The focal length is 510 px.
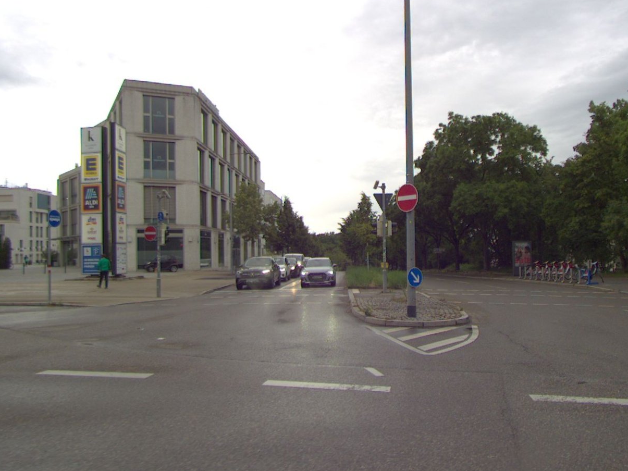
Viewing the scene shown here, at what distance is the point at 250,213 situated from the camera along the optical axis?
42702 mm

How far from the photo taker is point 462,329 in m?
9.59

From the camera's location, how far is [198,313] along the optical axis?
41.3 ft

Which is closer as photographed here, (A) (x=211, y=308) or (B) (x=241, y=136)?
(A) (x=211, y=308)

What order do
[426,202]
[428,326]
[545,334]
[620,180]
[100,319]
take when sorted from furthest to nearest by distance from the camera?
[426,202]
[620,180]
[100,319]
[428,326]
[545,334]

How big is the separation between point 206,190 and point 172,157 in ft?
20.0

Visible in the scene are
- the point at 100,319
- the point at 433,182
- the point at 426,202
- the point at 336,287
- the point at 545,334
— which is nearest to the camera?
the point at 545,334

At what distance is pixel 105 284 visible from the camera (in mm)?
25380

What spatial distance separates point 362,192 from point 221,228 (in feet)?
65.0

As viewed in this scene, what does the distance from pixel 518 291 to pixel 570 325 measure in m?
8.97

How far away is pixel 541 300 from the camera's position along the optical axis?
1533 cm

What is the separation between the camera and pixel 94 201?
3428cm

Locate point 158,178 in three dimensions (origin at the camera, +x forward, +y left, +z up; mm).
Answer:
(47353, 14126, 4965)

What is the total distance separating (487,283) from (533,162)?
29511 mm

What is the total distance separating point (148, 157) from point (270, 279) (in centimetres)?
2604

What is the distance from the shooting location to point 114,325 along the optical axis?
34.9 ft

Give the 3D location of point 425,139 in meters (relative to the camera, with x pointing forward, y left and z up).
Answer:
(46.15, -10.11, 8.34)

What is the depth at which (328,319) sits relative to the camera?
438 inches

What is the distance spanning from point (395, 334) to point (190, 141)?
4246 centimetres

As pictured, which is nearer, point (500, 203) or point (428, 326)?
point (428, 326)

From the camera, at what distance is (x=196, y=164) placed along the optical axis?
51670mm

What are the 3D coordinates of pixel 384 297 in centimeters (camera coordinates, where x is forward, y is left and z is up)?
(1440, -200, -168)
